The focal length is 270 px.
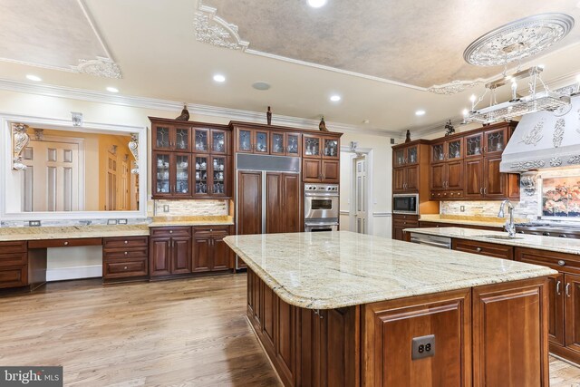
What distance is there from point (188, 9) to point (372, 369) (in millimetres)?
2948

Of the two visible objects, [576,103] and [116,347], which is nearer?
[116,347]

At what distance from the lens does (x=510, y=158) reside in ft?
13.6

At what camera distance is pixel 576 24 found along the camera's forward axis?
2.50 metres

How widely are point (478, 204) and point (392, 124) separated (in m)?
2.37

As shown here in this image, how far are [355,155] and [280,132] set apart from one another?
3113 millimetres

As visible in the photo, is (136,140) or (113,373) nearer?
(113,373)

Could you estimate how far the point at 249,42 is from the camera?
2.82m

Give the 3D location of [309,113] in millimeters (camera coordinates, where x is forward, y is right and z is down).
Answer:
(5285, 387, -1582)

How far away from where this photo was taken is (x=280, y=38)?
2.76m

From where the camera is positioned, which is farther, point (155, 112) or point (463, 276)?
point (155, 112)

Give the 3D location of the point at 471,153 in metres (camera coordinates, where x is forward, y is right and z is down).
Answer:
(5.02, 3.42, -0.75)

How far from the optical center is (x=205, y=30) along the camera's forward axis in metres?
2.65

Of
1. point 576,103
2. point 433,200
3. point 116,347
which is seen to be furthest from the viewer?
point 433,200

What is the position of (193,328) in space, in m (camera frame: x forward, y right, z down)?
(2.66, -0.96, 1.35)

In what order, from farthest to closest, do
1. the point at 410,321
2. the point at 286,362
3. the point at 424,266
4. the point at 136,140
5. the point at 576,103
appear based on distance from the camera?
the point at 136,140 → the point at 576,103 → the point at 286,362 → the point at 424,266 → the point at 410,321

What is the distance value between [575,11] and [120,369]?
15.6 feet

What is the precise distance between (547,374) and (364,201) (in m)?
5.28

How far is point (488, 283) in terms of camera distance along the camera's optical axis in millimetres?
1222

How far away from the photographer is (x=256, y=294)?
2500 millimetres

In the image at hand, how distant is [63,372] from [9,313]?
180 centimetres

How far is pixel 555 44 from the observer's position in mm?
2855

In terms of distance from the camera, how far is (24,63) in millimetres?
3328
